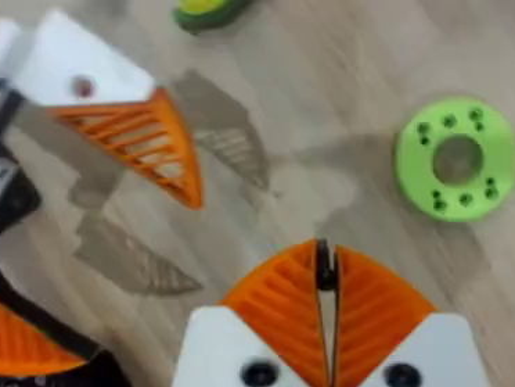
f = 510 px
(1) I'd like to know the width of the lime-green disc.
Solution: 8.7 cm.
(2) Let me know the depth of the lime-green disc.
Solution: 38.4 cm.
